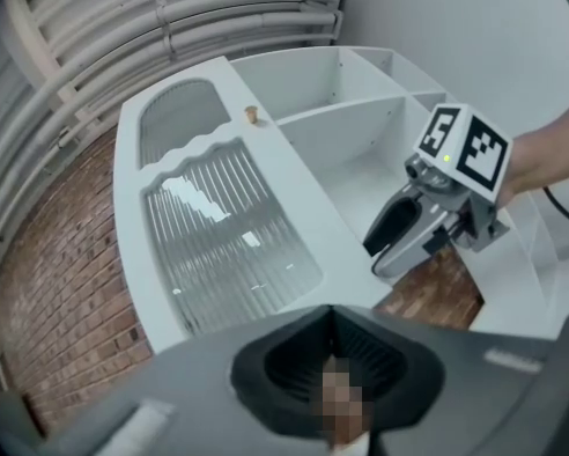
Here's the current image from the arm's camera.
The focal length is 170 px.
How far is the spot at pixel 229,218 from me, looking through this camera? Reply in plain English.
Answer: About 9 in.
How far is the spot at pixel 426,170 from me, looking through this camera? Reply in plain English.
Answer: About 6 in.
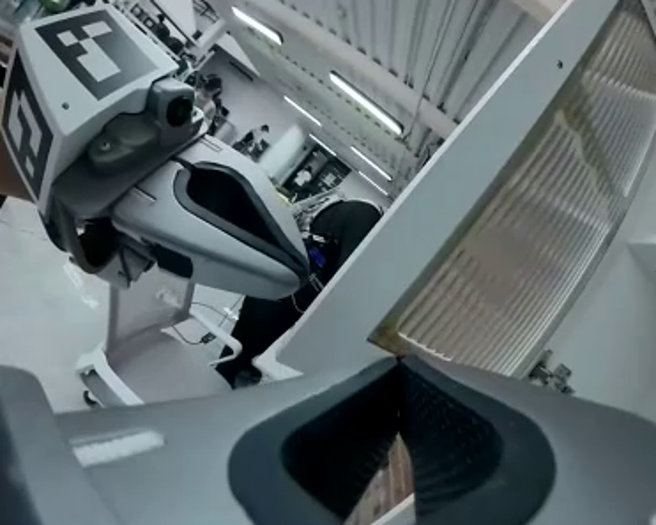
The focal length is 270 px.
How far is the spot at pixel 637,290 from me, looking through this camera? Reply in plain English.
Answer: About 7 in.
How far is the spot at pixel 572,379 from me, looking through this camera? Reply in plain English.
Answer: About 9 in.
